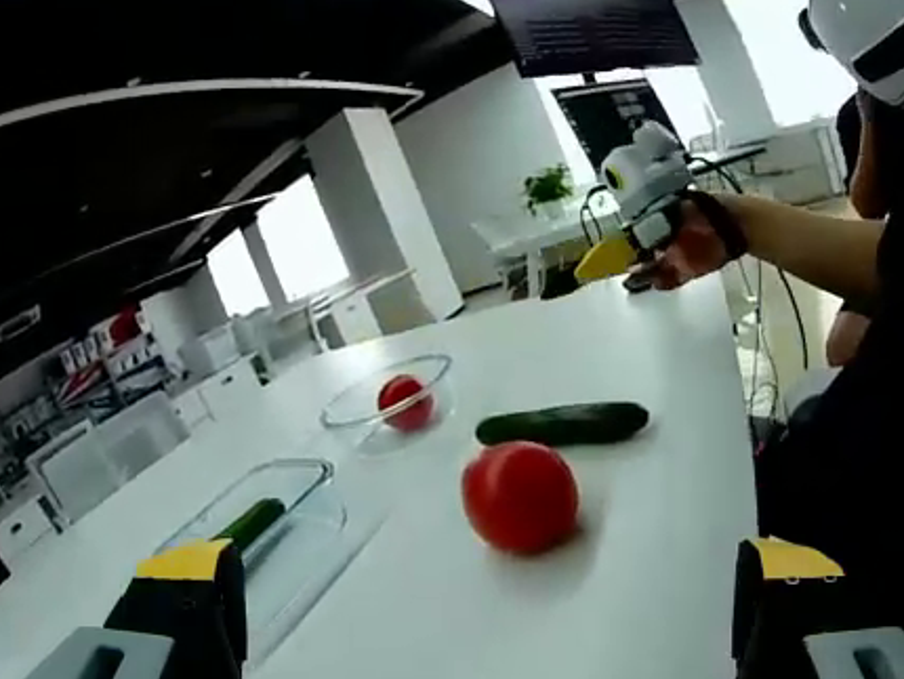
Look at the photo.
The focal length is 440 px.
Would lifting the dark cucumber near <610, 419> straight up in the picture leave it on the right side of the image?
yes
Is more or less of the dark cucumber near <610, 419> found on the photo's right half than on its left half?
more
